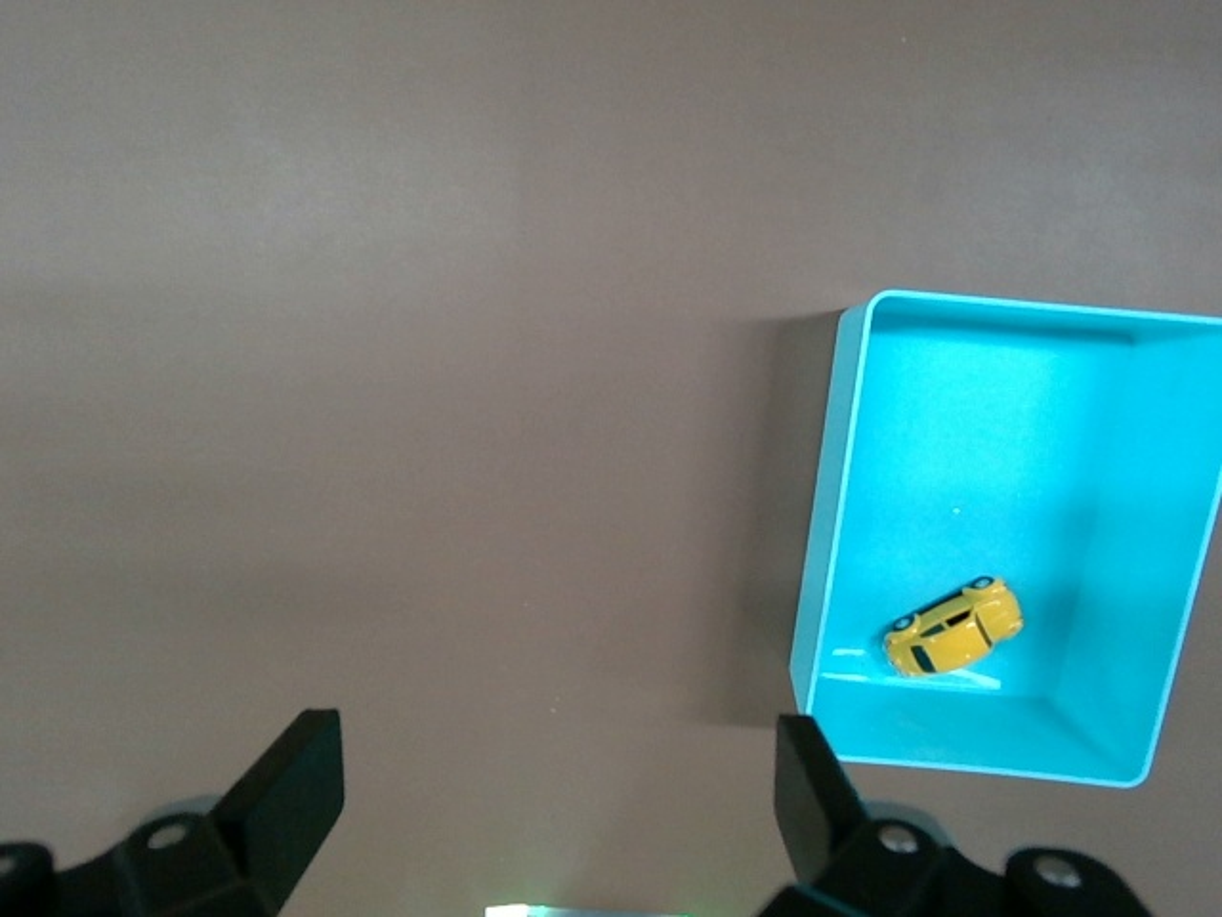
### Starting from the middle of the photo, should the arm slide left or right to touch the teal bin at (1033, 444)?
Right.

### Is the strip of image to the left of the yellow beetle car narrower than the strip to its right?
No.

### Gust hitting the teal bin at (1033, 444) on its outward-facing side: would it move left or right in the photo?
Left.

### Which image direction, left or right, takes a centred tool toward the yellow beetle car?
Right.

